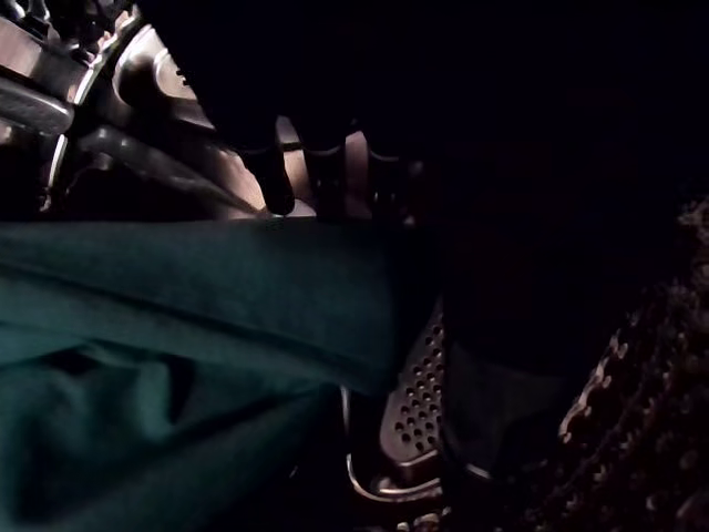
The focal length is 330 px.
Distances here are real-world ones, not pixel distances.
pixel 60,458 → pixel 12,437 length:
0.6 inches.
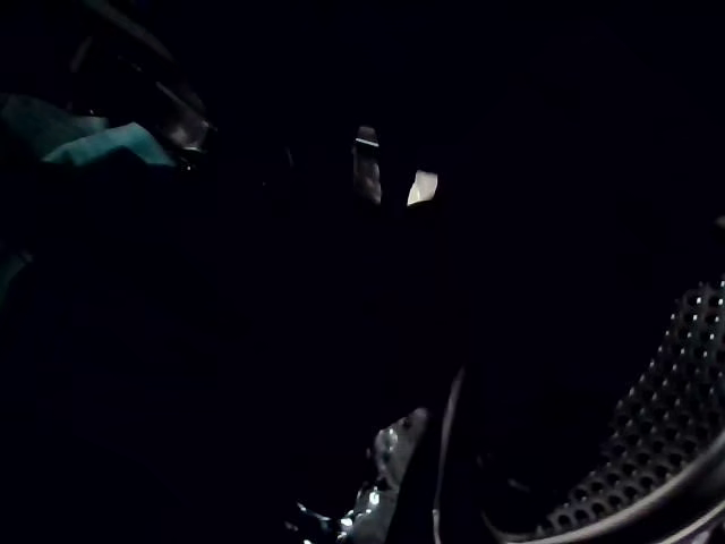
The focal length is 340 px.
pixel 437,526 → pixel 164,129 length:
4.8 inches.
